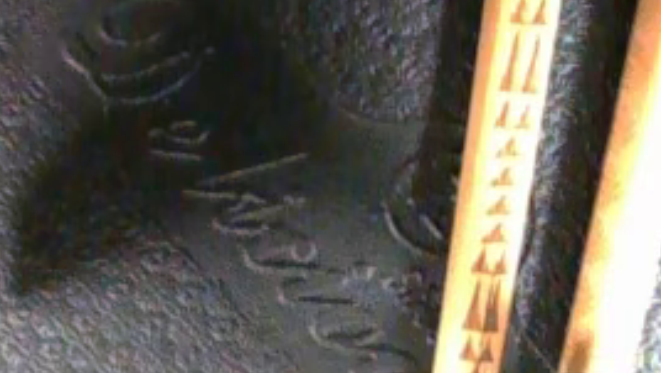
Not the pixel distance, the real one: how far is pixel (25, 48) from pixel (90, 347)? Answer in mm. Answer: About 42 mm.
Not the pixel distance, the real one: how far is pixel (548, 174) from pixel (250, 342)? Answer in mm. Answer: About 44 mm.
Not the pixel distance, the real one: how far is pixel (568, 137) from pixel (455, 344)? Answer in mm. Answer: About 30 mm.
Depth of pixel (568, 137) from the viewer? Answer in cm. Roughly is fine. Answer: 10 cm from the camera.
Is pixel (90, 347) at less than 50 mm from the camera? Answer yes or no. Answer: No.
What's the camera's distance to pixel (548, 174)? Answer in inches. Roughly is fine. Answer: About 4 in from the camera.
